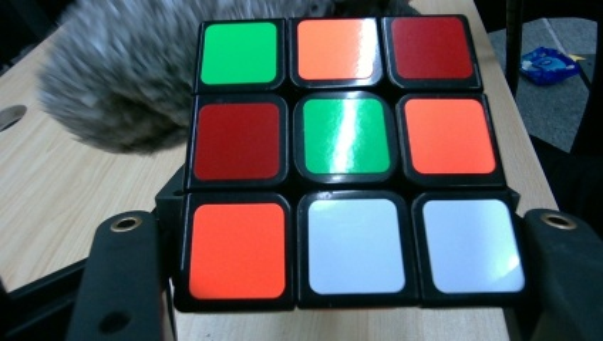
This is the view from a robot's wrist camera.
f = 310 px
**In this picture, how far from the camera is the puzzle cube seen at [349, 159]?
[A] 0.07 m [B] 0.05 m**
[A] 0.07 m

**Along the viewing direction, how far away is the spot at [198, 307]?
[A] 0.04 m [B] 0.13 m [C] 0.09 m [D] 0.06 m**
[D] 0.06 m

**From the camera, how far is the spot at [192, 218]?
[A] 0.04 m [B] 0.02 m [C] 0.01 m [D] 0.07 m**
[D] 0.07 m

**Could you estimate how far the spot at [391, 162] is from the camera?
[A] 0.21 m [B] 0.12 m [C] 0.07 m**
[C] 0.07 m

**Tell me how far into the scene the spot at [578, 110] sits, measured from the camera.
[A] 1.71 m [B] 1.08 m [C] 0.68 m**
[B] 1.08 m

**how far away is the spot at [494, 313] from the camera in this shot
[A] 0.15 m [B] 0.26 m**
[A] 0.15 m

